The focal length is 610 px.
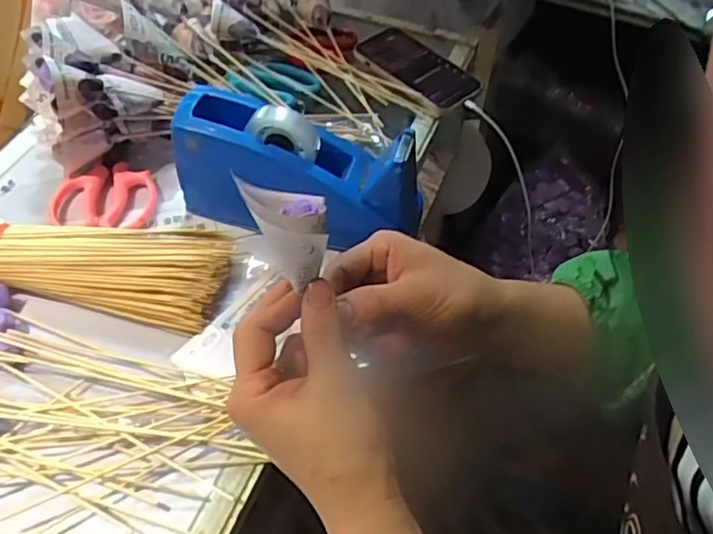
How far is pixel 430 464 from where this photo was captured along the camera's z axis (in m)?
0.559

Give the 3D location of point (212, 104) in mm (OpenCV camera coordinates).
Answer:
(-121, -136, 510)

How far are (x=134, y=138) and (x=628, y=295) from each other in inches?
17.90

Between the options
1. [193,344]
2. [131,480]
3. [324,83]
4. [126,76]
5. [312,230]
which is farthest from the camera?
[324,83]

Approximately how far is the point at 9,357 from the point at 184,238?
15.8 cm

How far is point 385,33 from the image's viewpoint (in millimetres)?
722

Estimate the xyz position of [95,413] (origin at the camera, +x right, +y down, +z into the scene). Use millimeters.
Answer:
(-186, 104, 432)

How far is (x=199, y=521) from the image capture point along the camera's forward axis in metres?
0.409

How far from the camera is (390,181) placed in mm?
491

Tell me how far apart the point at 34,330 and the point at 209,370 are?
0.152 metres

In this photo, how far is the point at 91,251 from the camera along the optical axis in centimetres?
49.0

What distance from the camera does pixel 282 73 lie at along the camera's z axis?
0.670 metres

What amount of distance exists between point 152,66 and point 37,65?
100mm

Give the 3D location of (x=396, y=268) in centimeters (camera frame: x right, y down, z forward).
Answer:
(2.3, 0.1, 35.2)

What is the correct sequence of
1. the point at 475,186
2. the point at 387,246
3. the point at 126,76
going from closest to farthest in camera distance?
1. the point at 387,246
2. the point at 126,76
3. the point at 475,186

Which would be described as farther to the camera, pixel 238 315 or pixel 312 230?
pixel 238 315

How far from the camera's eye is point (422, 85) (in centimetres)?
66.4

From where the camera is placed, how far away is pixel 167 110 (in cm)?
56.7

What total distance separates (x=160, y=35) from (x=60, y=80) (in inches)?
4.85

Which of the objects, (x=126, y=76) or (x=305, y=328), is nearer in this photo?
(x=305, y=328)

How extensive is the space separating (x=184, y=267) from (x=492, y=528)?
333 millimetres

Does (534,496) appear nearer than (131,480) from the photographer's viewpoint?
No

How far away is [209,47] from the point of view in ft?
2.130
